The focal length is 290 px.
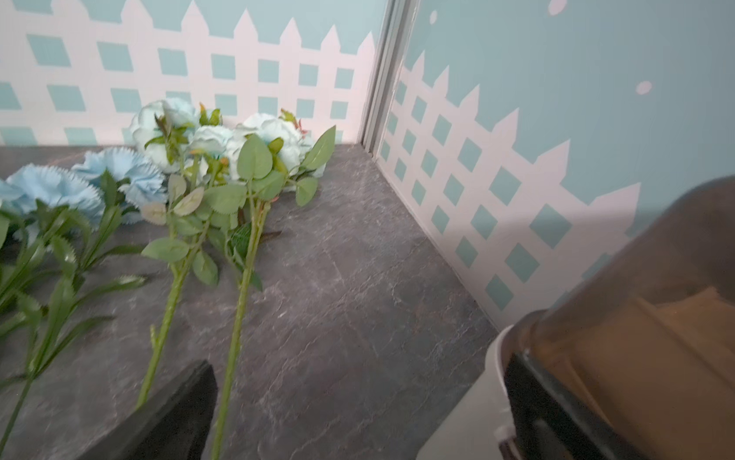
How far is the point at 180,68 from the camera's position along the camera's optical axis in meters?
0.38

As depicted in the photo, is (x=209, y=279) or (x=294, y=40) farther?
(x=294, y=40)

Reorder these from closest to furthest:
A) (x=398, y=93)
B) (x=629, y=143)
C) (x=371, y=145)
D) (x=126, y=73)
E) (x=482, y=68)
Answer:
(x=629, y=143) < (x=482, y=68) < (x=126, y=73) < (x=398, y=93) < (x=371, y=145)

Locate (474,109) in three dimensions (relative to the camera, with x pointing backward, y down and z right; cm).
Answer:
(-34.8, -13.4, 12.6)

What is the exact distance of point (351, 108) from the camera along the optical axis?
0.54 metres

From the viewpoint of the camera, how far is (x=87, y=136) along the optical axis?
0.38 meters

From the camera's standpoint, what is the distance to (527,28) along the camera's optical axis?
0.926 ft

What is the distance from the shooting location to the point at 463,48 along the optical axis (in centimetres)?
35.0

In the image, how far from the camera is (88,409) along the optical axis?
181 millimetres

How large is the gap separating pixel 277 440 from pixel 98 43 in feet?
1.48

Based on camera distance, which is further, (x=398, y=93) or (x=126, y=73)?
(x=398, y=93)

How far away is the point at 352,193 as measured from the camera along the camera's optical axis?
0.41m

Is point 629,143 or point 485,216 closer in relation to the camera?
point 629,143

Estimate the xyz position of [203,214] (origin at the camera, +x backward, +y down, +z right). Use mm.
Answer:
(-259, -14, -149)

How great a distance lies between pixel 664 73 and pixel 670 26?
2.8 cm

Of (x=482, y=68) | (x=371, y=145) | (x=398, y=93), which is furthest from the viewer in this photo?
(x=371, y=145)

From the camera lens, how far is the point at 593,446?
0.06 metres

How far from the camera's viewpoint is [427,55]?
402 millimetres

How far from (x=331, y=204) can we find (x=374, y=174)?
0.363 feet

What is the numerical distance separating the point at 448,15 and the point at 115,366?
46.7 centimetres

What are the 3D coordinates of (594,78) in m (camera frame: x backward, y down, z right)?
(-0.240, -0.115, 0.183)

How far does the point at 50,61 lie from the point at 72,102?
0.151 ft

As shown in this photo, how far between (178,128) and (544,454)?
0.39m
